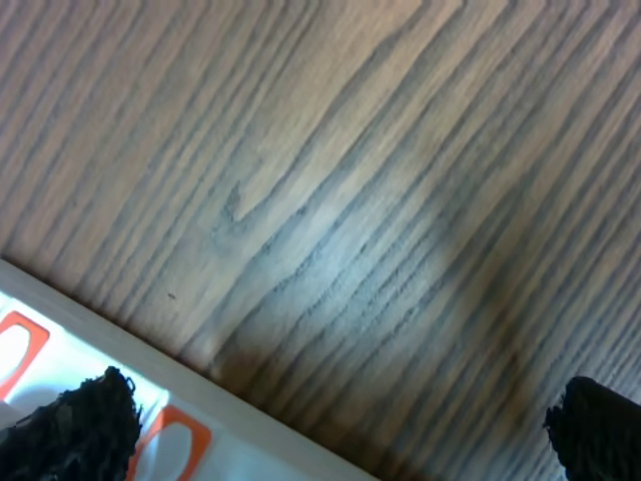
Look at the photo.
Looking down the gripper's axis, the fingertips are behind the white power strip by 2.2 centimeters.
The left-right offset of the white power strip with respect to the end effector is 9.1 centimeters to the left.
